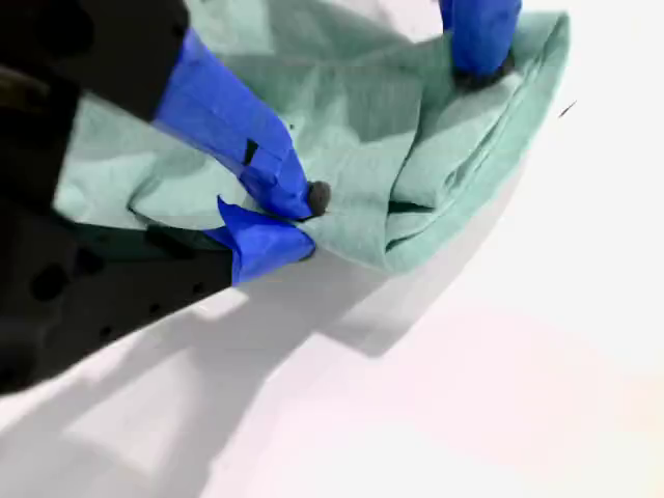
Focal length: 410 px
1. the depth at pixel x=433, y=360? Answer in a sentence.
Pixel x=433, y=360 sits 12.0cm from the camera.
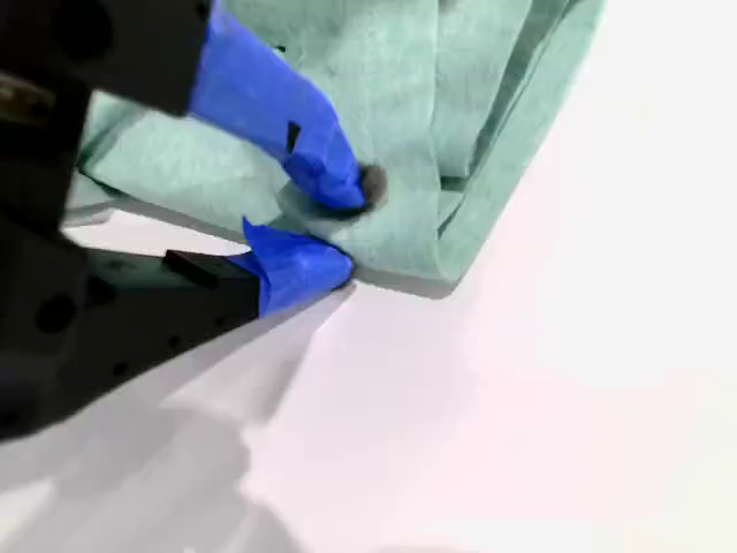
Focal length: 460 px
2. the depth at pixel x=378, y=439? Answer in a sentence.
Pixel x=378, y=439 sits 10.8cm from the camera.
